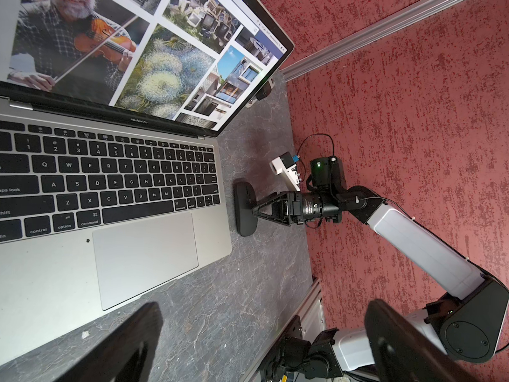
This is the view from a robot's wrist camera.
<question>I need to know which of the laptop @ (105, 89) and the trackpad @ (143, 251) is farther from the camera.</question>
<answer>The trackpad.</answer>
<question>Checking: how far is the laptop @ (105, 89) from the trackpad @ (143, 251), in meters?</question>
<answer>Around 0.186 m.</answer>
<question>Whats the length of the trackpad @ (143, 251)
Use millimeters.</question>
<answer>Around 131 mm.</answer>
